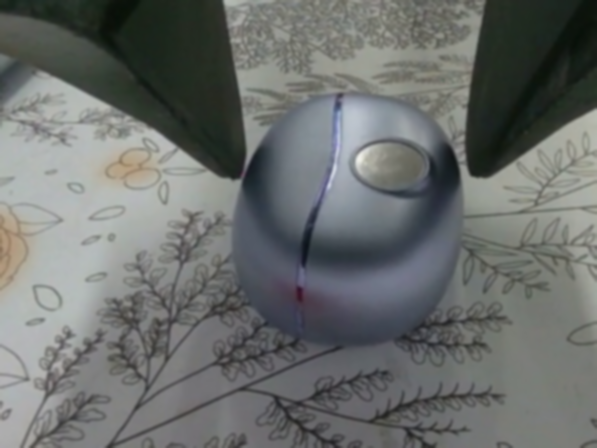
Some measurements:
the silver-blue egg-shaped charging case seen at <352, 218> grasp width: 5 centimeters
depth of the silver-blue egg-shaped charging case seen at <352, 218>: 13 centimeters
